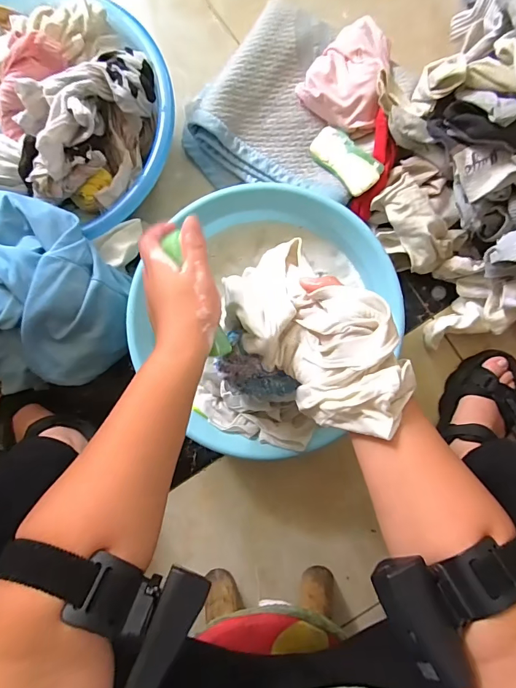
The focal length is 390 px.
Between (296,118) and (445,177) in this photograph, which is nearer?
(445,177)

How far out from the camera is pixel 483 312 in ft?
1.87

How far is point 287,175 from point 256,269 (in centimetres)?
27.6

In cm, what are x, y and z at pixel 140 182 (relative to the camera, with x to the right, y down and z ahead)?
(-16.0, -22.1, 53.0)

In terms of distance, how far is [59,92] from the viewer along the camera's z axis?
48.0cm

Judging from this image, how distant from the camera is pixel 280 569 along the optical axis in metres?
0.61

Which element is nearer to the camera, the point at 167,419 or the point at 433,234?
the point at 167,419

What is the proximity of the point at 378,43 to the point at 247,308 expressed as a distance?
0.51m

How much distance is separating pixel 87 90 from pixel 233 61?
0.22m

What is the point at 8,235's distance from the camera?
0.49m

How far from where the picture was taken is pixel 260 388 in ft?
1.49

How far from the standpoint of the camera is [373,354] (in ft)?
0.97

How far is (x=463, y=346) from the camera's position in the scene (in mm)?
623

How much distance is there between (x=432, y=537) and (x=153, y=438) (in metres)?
0.20

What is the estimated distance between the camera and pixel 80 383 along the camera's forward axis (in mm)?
552

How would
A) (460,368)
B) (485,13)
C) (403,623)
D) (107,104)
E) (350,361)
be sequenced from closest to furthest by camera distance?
(403,623)
(350,361)
(485,13)
(107,104)
(460,368)

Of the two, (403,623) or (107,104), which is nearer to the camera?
(403,623)

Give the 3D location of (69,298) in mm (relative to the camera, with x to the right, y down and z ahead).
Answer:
(-233, -56, 482)

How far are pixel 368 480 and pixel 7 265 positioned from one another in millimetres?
461

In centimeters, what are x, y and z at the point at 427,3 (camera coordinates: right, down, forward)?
(28.4, -56.9, 65.2)

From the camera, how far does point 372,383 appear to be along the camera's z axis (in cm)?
29.0

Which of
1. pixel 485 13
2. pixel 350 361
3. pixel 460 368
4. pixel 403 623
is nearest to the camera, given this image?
pixel 403 623

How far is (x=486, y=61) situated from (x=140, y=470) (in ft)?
1.96
